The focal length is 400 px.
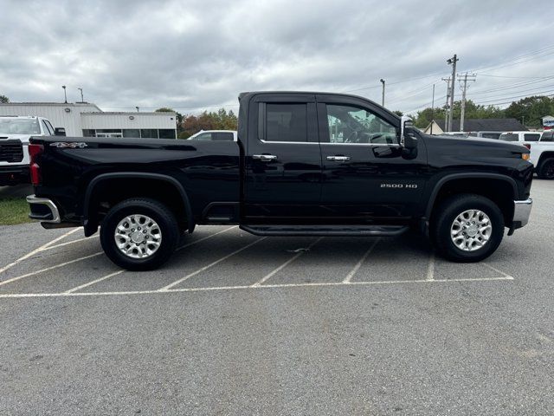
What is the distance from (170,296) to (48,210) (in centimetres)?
191

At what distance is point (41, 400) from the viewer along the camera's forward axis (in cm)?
254

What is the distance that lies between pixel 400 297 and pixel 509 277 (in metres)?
1.53

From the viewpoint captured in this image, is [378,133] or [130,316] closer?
[130,316]

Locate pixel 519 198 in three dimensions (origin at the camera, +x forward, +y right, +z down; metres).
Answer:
(5.10, 3.06, -0.13)

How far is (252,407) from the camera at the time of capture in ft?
8.07

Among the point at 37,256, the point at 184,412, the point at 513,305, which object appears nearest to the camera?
the point at 184,412

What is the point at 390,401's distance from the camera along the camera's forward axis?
250 centimetres

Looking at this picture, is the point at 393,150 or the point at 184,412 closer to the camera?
the point at 184,412

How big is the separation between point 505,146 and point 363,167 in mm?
1857

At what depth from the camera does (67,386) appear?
267cm

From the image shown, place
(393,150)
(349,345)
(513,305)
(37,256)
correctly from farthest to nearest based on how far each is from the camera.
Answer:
(37,256) > (393,150) > (513,305) > (349,345)

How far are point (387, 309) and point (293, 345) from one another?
1122 mm

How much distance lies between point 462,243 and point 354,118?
209 centimetres

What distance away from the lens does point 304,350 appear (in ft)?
10.2

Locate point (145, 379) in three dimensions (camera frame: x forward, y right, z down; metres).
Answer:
(2.76, -0.89, 1.16)

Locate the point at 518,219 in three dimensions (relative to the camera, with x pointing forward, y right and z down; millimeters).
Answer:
(5141, 3061, 148)

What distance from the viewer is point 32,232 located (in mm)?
7172

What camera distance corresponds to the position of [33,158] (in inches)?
184

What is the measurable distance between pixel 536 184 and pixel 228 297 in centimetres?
1480

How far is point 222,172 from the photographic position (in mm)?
4789

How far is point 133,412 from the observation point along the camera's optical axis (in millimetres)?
2422
